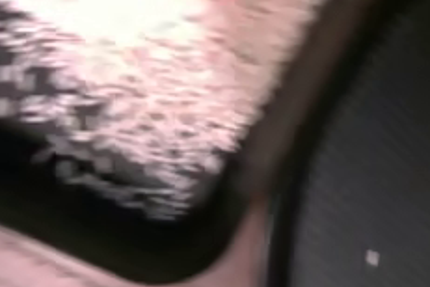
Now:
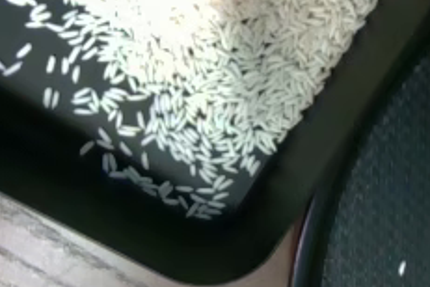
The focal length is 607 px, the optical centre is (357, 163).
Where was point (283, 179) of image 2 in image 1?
[245, 174]
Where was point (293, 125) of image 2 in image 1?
[254, 122]
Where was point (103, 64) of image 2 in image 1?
[50, 70]
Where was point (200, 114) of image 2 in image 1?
[154, 115]
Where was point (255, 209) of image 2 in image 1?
[218, 205]
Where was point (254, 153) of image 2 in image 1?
[215, 152]
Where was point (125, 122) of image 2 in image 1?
[77, 127]
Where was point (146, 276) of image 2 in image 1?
[113, 282]
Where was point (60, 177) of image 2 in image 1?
[17, 187]
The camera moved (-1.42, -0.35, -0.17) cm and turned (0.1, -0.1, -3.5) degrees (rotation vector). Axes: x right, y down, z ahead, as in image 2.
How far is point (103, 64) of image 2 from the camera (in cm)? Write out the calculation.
Same point in image 1: (50, 70)
Lens distortion: small
With the camera's turn undone = (50, 70) rotated by (-0.1, 0.1, 3.5) degrees = (58, 53)
Disparity in x = 58 - 103 = -45 px
Pixels from centre = 58 - 357 = -299 px
Depth = (focal length * move right - pixels from centre * move ahead) / disparity = (607 * (-1.42) - (-299) * (-0.17)) / (-45) = (-861.94 - 50.83) / (-45) = -912.77 / (-45) = 20.3 cm
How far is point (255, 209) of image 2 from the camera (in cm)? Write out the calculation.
Same point in image 1: (218, 205)
Lens distortion: small
With the camera's turn undone = (218, 205) rotated by (-0.1, 0.1, 3.5) degrees = (217, 198)
Disparity in x = 217 - 255 = -38 px
Pixels from centre = 217 - 357 = -140 px
Depth = (focal length * move right - pixels from centre * move ahead) / disparity = (607 * (-1.42) - (-140) * (-0.17)) / (-38) = (-861.94 - 23.8) / (-38) = -885.74 / (-38) = 23.3 cm
